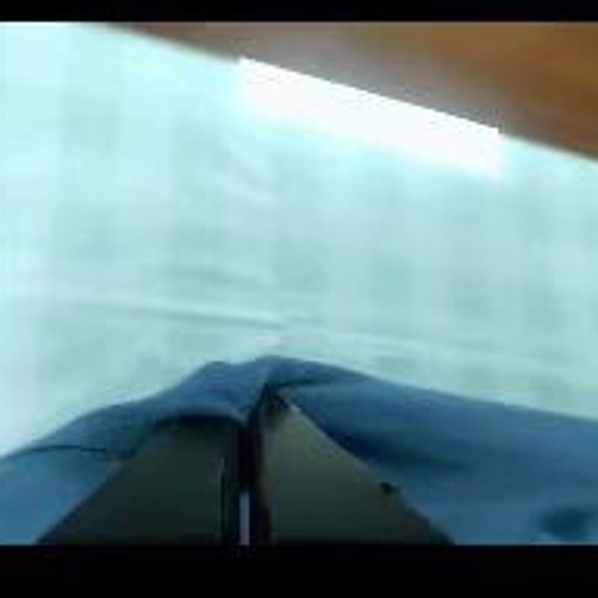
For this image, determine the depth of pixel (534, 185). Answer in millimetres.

667 millimetres.

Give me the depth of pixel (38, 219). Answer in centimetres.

44.6 centimetres.

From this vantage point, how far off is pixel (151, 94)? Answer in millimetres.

503 millimetres.

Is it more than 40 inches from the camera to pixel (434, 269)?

Nope.

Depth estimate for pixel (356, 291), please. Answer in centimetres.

54.7 centimetres.

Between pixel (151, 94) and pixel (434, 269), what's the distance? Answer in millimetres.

251 millimetres.

